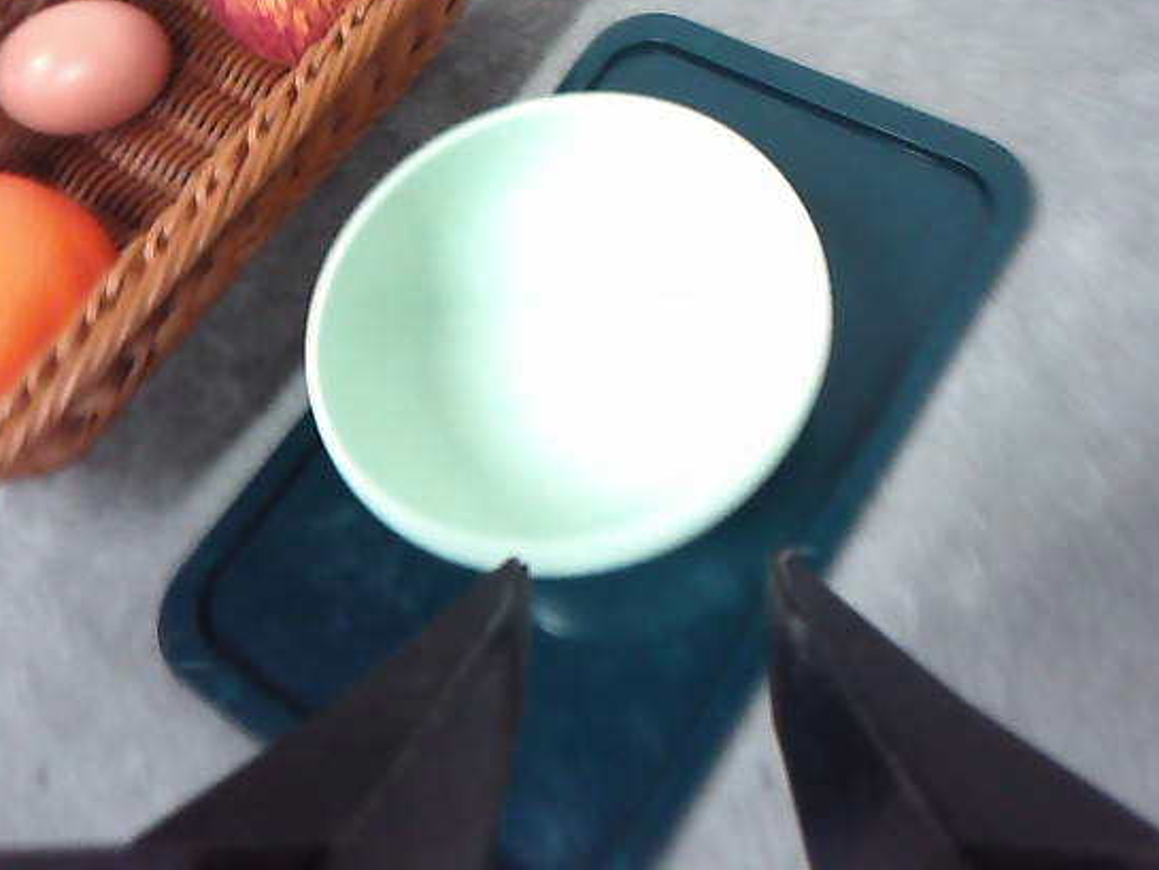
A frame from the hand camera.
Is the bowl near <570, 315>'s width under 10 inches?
yes

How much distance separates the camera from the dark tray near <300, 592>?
28.2 centimetres

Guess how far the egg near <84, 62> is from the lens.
32.8 centimetres

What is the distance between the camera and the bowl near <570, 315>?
29.6 centimetres

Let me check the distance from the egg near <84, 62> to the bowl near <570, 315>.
19.1 centimetres

